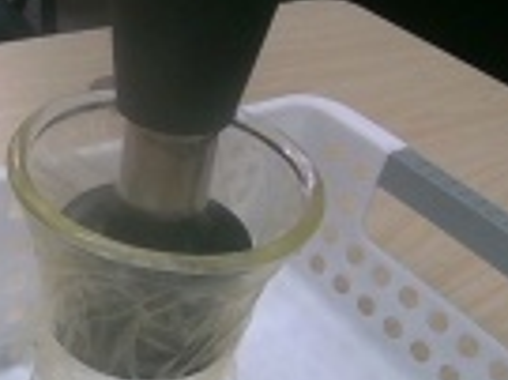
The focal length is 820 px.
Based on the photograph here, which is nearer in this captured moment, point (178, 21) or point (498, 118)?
point (178, 21)

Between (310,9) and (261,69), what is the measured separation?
125 millimetres

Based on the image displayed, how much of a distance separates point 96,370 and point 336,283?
207mm

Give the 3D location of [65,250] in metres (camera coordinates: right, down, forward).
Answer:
(-0.029, 0.009, 0.122)

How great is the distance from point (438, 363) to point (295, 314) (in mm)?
59

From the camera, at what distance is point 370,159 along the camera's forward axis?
0.321 metres

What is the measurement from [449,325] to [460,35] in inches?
41.97

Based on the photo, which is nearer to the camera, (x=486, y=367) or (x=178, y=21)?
(x=178, y=21)

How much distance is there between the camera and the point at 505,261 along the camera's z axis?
0.285 metres

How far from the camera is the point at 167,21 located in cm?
11.5

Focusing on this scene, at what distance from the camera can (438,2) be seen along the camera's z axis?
1337 mm

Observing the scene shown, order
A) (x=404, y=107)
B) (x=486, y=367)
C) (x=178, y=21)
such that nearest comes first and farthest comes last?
(x=178, y=21), (x=486, y=367), (x=404, y=107)

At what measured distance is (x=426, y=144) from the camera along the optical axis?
0.500m

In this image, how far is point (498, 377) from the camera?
294mm

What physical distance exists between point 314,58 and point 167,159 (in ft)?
1.485

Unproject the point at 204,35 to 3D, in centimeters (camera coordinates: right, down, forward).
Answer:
(-0.7, -2.1, 11.6)

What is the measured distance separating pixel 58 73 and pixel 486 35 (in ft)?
3.016

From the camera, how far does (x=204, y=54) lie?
0.387ft

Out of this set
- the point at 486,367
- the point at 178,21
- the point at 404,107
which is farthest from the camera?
the point at 404,107

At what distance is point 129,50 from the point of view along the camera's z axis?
0.396ft

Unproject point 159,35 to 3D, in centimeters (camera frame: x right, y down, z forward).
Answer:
(-1.3, -2.1, 11.6)

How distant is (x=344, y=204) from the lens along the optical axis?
1.092ft
